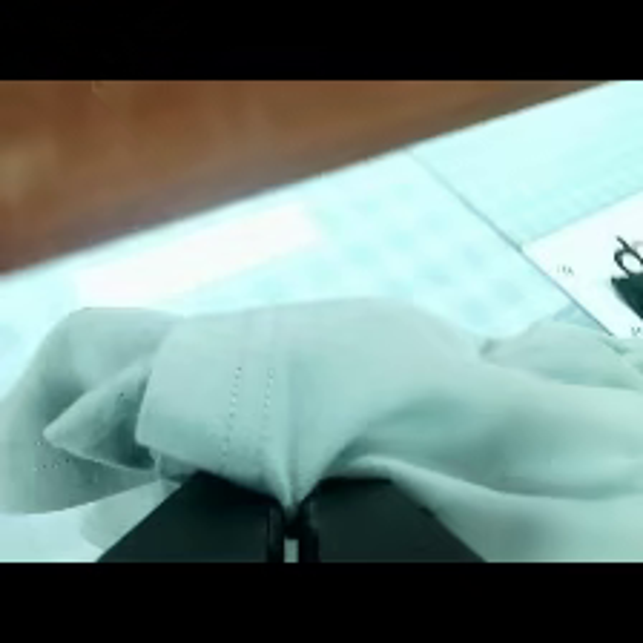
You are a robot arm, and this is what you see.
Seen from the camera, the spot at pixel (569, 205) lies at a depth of 116.3 cm.
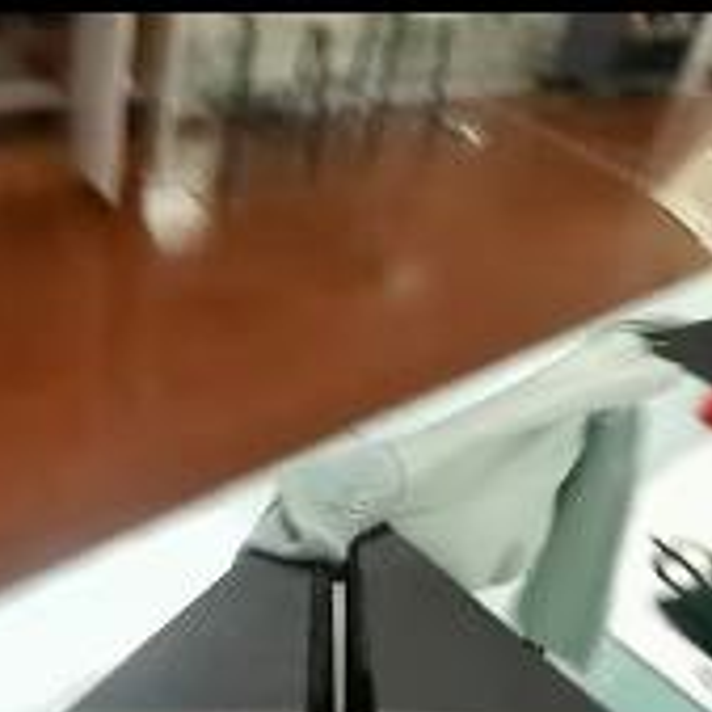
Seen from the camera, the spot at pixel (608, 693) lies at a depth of 99.6 cm.
